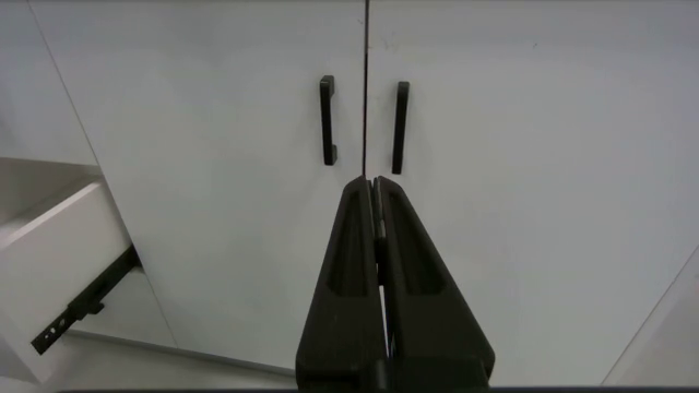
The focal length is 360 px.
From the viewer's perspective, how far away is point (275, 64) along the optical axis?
0.38m

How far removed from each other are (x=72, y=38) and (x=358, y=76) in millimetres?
339

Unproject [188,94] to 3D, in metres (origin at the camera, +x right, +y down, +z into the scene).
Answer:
(-0.193, -0.127, 0.419)

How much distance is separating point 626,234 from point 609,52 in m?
0.22

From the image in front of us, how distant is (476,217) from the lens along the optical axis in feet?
1.45

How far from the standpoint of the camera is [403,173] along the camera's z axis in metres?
0.42

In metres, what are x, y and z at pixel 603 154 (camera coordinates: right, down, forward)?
(0.266, -0.050, 0.374)

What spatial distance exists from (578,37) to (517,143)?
4.35 inches

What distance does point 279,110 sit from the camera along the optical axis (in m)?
0.41

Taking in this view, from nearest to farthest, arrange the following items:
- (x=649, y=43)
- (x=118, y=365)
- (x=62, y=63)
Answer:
1. (x=649, y=43)
2. (x=62, y=63)
3. (x=118, y=365)

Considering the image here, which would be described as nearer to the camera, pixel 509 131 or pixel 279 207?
pixel 509 131

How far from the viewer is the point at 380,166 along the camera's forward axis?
1.390 feet

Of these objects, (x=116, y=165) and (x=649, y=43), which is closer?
(x=649, y=43)

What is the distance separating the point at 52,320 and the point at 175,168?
0.27 meters

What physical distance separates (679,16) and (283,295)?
1.876 feet

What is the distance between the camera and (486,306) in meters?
0.52

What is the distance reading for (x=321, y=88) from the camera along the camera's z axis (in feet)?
1.20

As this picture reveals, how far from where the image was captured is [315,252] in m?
0.52

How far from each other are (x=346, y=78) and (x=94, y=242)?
45.6 centimetres

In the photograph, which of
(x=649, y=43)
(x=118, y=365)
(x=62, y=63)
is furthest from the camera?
(x=118, y=365)

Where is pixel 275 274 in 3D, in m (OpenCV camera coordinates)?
(-0.118, 0.115, 0.558)

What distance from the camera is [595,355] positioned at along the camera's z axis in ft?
1.75

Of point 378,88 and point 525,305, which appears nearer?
point 378,88
